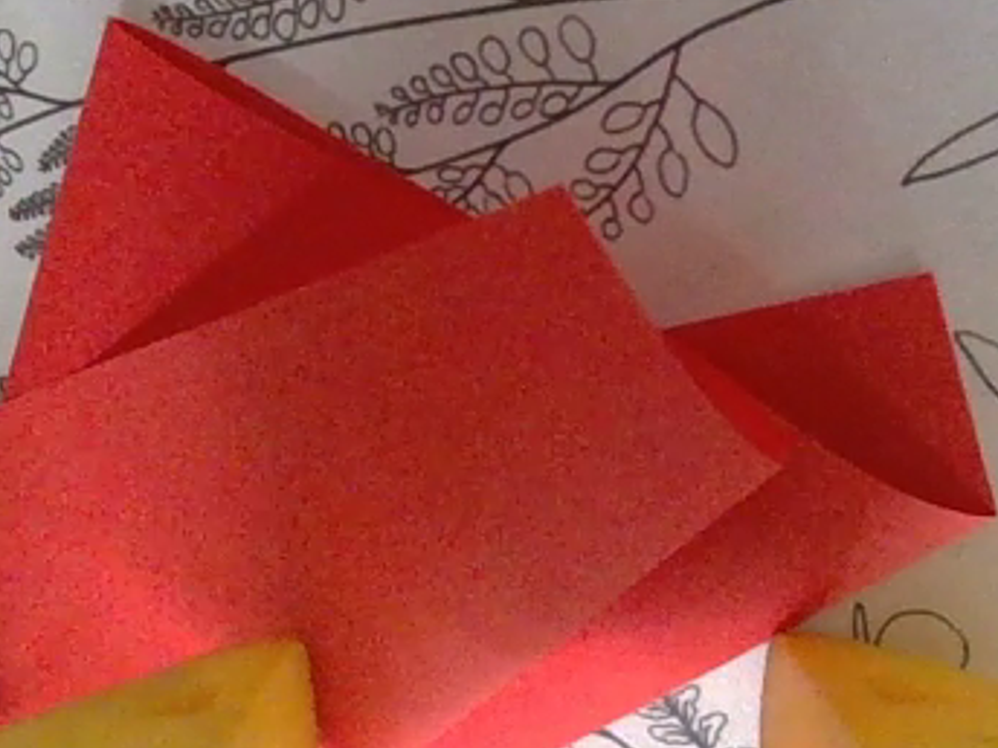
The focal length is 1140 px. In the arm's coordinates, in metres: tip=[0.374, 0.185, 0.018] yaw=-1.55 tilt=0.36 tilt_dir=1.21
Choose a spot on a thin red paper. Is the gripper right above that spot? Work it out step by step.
Thin red paper: pixel (407, 465)
Going straight down, the gripper lands at: (549, 676)
Error right in the image ≈ -0.011 m
Error up in the image ≈ 0.020 m
Image right, in the arm's axes = (cos(yaw), sin(yaw)) = (cos(-1.55), sin(-1.55)) = (0.021, -1.000)
Image up, in the arm's axes = (-sin(yaw), cos(yaw)) = (1.000, 0.021)
Move = error right × image right + error up × image up = -0.011 × (0.021, -1.000) + 0.020 × (1.000, 0.021) = (0.020, 0.011) m
Goal = tip + move = (0.374, 0.185) + (0.020, 0.011) = (0.394, 0.196) m
Length of the move = √(0.020² + 0.011²) = 0.023 m
Lined up (within 0.02 m)? 0.023 ≥ 0.02, so no
